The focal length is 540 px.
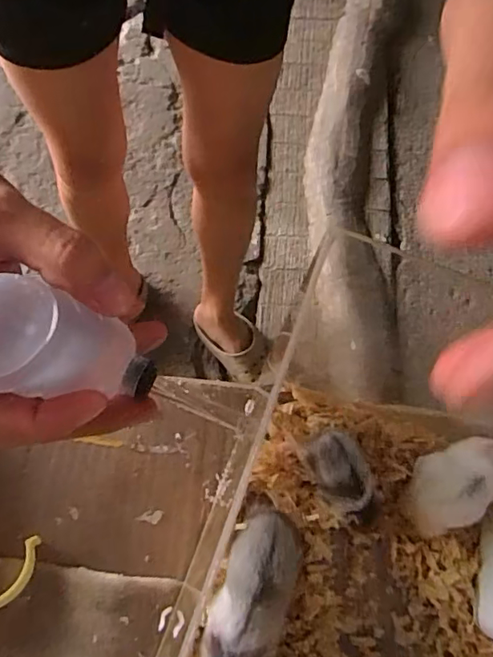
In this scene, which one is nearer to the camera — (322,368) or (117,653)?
(117,653)

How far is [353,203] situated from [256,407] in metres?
1.034

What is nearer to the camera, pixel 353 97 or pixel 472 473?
pixel 472 473

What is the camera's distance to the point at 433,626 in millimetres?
263

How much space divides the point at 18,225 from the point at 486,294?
1148mm

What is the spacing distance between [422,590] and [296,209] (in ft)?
3.515

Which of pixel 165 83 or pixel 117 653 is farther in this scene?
pixel 165 83

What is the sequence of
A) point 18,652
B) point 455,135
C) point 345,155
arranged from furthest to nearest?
point 345,155 > point 18,652 > point 455,135

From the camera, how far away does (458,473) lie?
254 millimetres

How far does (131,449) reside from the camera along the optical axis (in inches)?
11.17

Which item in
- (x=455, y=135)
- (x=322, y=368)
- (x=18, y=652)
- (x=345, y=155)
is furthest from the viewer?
(x=345, y=155)

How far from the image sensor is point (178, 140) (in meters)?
1.288

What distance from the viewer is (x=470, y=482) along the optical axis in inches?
9.85

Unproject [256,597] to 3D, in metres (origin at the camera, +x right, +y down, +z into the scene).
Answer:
(0.004, 0.115, 0.232)

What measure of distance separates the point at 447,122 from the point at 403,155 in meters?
1.335

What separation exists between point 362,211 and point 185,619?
111.1cm

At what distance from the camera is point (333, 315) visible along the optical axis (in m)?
1.164

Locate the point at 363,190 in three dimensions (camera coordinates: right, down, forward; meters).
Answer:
(0.275, -0.326, 1.269)

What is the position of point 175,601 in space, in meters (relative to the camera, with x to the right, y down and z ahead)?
(-0.034, 0.131, 0.259)

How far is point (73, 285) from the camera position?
0.197m

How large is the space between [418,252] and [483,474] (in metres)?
1.059

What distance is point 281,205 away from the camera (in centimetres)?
126.0

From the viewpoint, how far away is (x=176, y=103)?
4.324 ft
